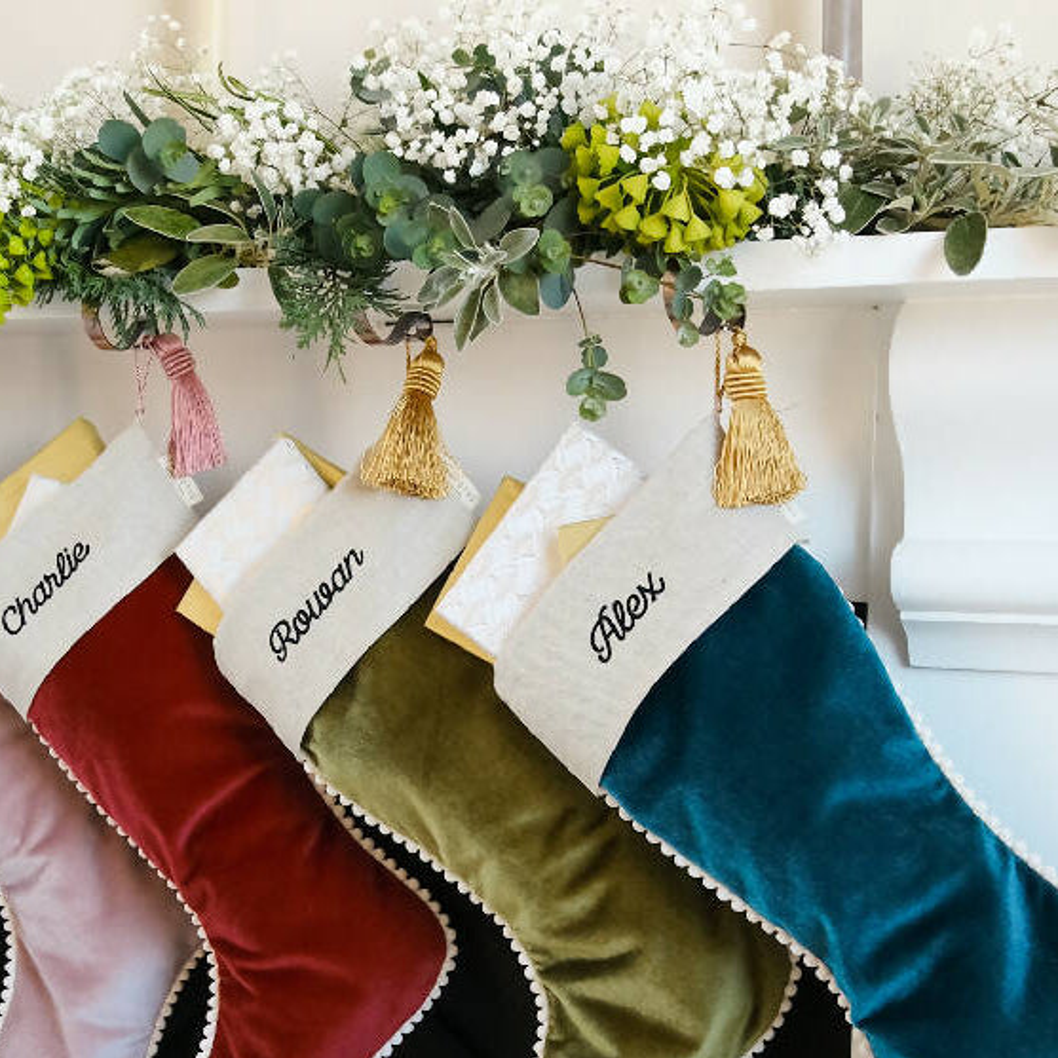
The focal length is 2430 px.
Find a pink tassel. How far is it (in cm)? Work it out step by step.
Pixel: (187, 409)
Endpoints: (168, 333), (202, 470)
Span in the image = √((202 − 168)² + (470 − 333)²) = 141 px
Real span ≈ 8.5 cm
Depth = focal length × real span / span in the image = 2430 × 8.5 / 141 = 146.5 cm
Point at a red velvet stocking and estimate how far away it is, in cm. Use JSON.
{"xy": [251, 912], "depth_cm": 146.8}
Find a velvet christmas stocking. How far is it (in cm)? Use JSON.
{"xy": [823, 865], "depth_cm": 128.5}
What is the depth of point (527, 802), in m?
1.37
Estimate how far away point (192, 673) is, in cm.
148.1
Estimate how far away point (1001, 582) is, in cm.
130.3
